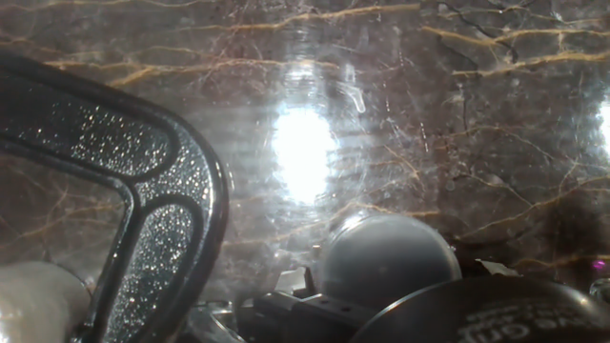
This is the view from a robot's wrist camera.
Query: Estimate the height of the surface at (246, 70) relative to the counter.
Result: Approximately 0.000 m
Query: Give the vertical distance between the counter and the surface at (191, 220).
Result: Approximately 0.016 m
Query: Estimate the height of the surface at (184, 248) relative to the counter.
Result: Approximately 0.016 m
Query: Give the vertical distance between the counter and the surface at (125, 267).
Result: Approximately 0.016 m
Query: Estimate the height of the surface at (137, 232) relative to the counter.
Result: Approximately 0.016 m
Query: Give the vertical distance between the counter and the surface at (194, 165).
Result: Approximately 0.015 m
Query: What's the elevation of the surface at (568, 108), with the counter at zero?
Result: Approximately 0.000 m
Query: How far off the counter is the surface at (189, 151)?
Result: Approximately 0.015 m
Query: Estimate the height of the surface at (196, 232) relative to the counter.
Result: Approximately 0.016 m
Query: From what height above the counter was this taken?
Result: Approximately 0.216 m
